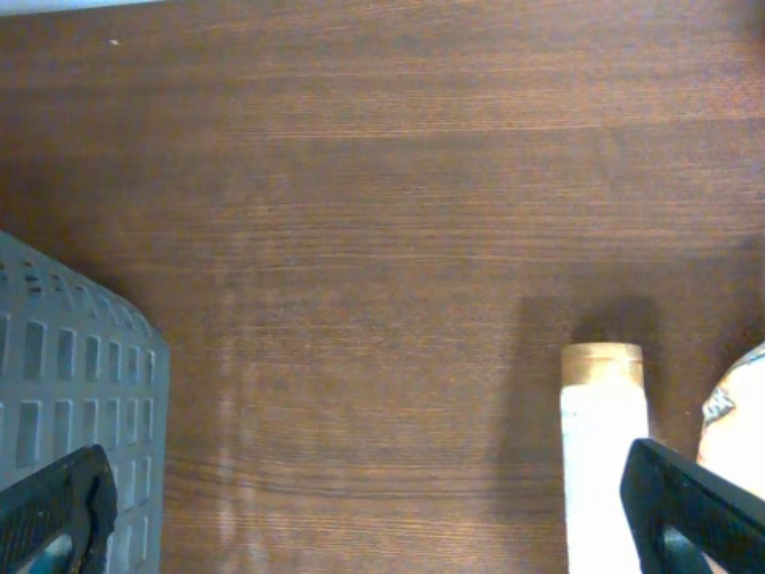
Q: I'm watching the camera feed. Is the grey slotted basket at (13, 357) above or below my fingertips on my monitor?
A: The grey slotted basket at (13, 357) appears above the fingertips in the frame.
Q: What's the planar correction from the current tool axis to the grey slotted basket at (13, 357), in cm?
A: In the gripper's own frame, pointing the fingers straight at the grey slotted basket at (13, 357) calls for a shift of 15.1 centimeters left and 5.0 centimeters down.
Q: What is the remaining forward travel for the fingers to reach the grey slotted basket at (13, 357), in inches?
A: 4.4 inches along the approach axis.
